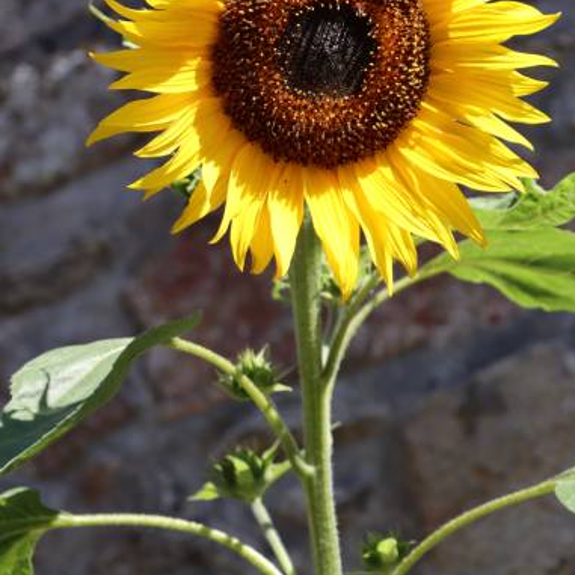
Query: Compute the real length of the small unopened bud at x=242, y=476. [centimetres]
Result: 3.7 cm
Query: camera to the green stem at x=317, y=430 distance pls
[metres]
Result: 0.789 m
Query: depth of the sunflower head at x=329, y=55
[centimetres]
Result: 79.4 cm
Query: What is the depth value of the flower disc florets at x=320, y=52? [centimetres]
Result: 79.2 cm
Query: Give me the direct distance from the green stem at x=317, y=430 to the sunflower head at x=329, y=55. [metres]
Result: 0.134 m
